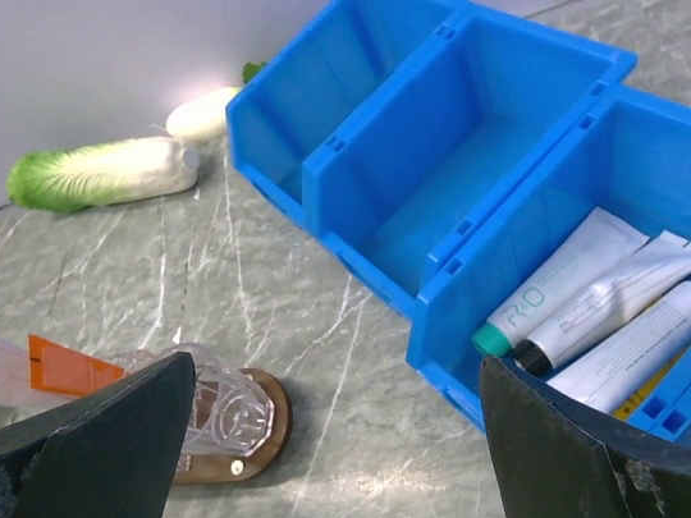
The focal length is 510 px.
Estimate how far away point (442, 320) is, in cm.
35.5
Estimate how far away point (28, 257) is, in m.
0.74
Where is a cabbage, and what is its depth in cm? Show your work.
Pixel: (126, 172)
Edge pixels: (99, 144), (107, 205)
Apparent size = sqrt((107 - 99)^2 + (205 - 144)^2) = 62 px
True size: about 7.9 cm
Depth = focal length * true size / apparent size = 510 * 7.9 / 62 = 65.0 cm
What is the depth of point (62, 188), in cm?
66.9
